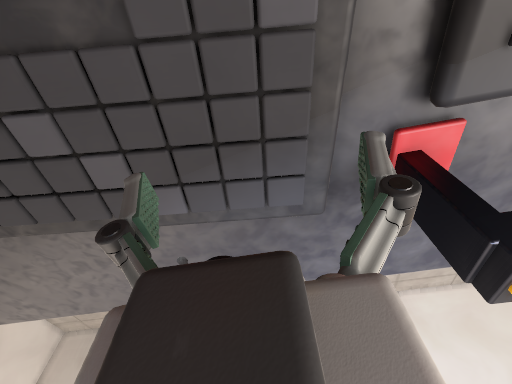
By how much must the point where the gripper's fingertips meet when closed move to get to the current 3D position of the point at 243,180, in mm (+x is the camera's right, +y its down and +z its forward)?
(-13, 2, 142)

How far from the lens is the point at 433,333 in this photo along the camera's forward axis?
1.868m

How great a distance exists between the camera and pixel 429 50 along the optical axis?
241 mm

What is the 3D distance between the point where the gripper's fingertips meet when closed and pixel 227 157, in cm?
12.4

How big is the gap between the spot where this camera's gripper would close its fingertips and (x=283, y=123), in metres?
0.115

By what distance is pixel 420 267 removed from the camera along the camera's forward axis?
1.567 feet

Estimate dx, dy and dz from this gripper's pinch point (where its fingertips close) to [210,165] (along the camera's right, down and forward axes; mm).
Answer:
(-51, -15, 123)

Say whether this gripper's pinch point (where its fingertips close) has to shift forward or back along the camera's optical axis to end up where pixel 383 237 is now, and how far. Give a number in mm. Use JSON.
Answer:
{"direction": "back", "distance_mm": 68}

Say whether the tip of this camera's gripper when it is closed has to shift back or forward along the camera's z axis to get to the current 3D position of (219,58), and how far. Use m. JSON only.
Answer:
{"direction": "forward", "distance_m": 0.055}

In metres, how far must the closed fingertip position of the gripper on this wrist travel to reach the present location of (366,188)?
0.073

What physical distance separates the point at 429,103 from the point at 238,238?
12.74 inches

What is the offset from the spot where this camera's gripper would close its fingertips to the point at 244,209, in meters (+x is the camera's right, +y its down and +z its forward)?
(-0.013, 0.041, 0.179)

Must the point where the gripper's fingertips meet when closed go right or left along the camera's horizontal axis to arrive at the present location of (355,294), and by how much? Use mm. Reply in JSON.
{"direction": "right", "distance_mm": 26}

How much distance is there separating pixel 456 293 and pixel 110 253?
280.6 centimetres

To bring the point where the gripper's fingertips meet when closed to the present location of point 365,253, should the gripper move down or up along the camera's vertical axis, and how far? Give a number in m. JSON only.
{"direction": "down", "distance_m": 0.038}

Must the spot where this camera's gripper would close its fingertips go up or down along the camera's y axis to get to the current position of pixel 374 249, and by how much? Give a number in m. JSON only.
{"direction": "down", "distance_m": 0.037}

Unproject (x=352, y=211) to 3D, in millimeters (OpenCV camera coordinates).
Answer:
(154, 31, 376)

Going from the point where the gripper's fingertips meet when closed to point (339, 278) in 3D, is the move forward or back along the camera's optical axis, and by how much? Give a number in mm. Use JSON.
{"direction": "back", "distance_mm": 98}

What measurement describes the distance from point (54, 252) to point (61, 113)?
0.977 ft

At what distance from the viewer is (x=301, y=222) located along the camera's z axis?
15.25 inches
